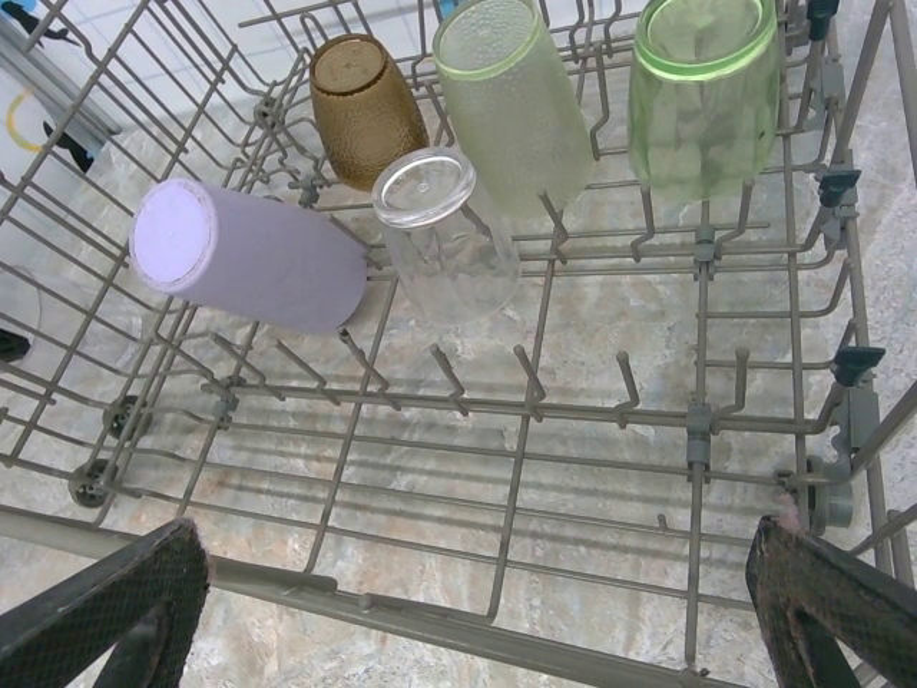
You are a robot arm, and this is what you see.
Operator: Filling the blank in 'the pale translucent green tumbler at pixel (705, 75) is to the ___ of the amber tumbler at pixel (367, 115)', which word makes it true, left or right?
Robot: Right.
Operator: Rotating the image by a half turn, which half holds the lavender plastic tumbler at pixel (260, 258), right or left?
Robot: Right.
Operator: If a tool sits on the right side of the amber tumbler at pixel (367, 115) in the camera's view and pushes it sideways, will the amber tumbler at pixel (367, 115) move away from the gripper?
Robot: Yes.
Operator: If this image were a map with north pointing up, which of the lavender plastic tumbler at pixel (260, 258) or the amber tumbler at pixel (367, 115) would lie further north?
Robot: The amber tumbler.
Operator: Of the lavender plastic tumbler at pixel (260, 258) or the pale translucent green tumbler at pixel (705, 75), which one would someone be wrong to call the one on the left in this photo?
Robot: The pale translucent green tumbler.
